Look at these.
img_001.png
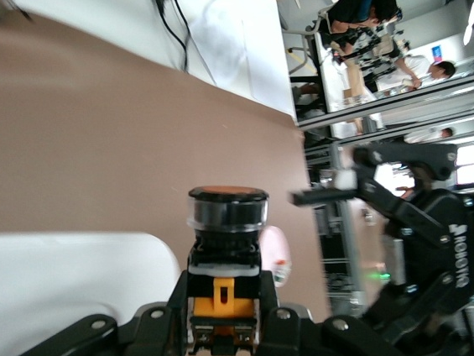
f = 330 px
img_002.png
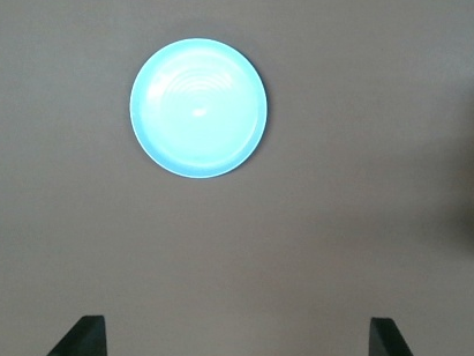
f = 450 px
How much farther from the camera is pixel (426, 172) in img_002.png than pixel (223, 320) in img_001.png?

47cm.

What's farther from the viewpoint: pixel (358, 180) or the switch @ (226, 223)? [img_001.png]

Pixel (358, 180).

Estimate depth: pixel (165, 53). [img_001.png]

75cm.

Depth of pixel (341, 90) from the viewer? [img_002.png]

59cm.

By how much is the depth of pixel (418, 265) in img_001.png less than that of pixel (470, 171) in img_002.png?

36cm.

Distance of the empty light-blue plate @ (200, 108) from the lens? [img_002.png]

61cm.

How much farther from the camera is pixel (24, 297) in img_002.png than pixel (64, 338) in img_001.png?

58cm.

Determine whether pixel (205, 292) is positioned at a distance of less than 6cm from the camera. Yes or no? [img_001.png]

No.

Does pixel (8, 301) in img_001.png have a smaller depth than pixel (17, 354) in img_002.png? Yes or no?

Yes.

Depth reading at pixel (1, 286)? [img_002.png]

69cm.

